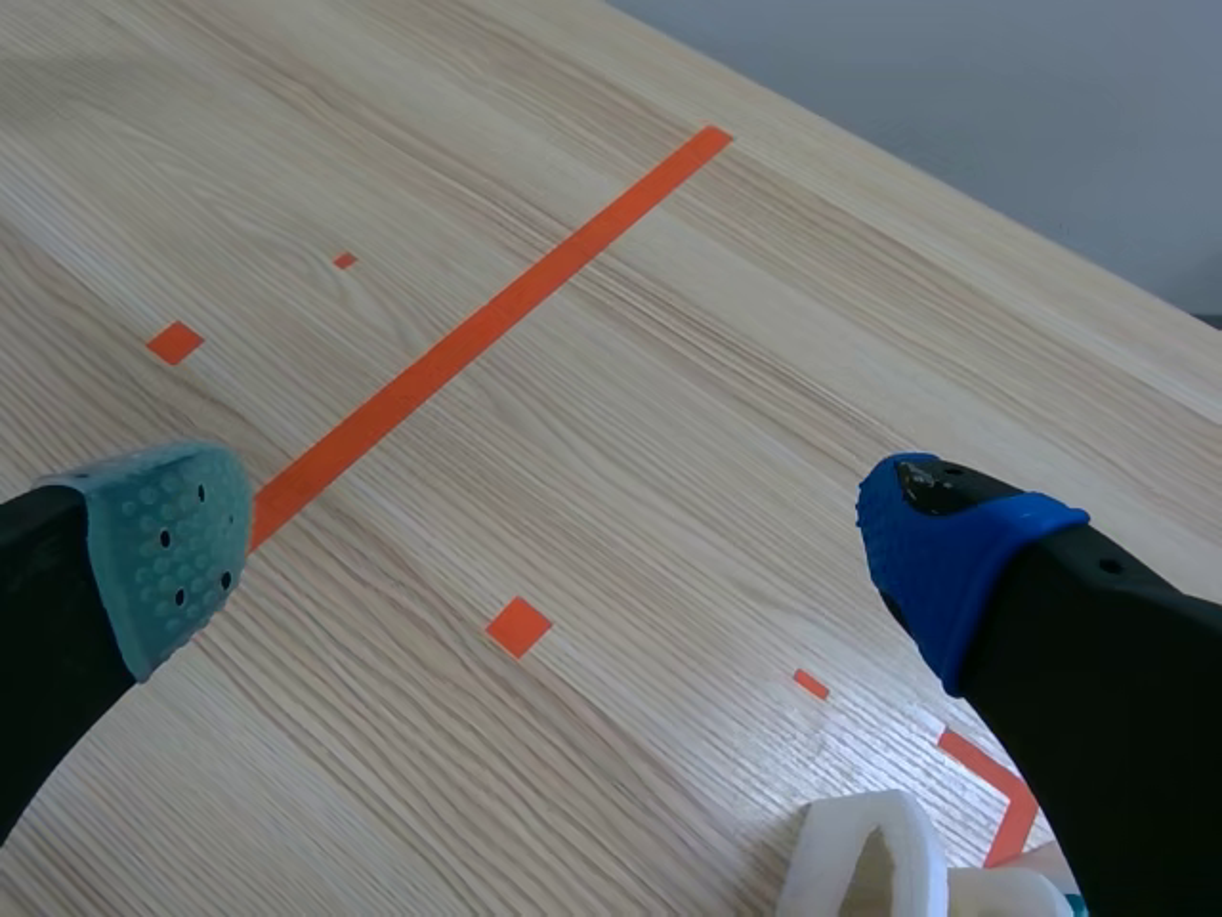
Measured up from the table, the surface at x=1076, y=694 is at 8.9 inches.
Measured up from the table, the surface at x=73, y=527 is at 8.6 inches.
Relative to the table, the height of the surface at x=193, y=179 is 0.0 inches.
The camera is 11.7 inches above the table.
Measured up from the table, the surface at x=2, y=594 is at 8.7 inches.
